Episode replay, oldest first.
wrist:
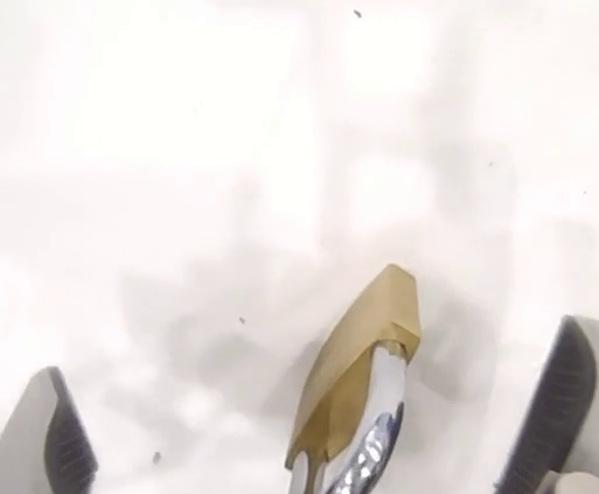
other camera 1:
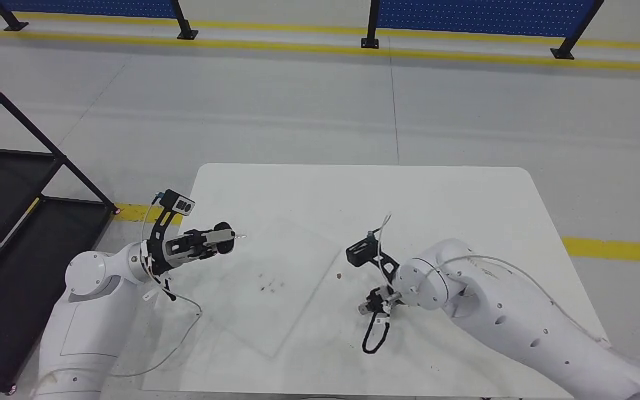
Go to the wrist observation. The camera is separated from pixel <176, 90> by 5.2 inches.
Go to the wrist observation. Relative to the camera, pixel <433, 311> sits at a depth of 5.5 inches.
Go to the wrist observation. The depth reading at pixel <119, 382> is 6.3 inches.
